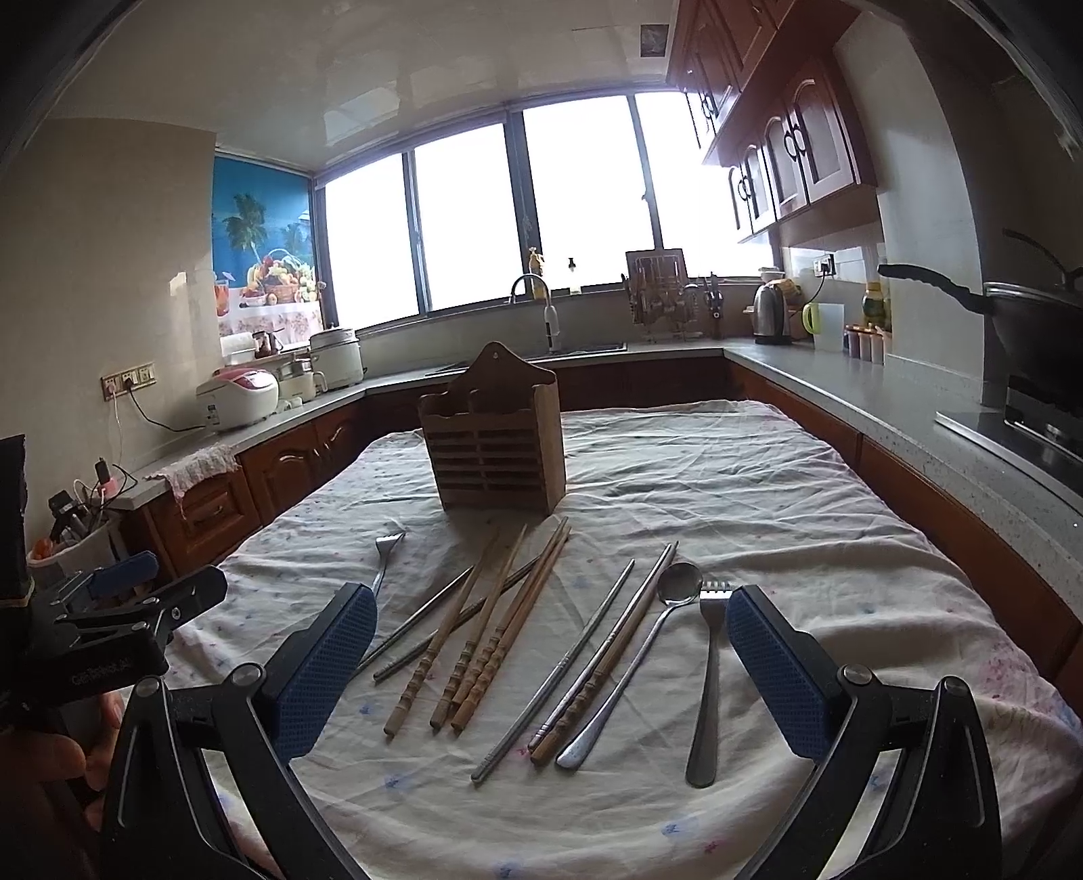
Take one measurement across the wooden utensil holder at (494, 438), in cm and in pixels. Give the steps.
True size ≈ 18.0 cm
Edges: (483, 349), (498, 508)
Apparent size = √((498 − 483)² + (508 − 349)²) = 160 px
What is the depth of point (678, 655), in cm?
22.2
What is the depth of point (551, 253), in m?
1.855
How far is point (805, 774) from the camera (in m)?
0.119
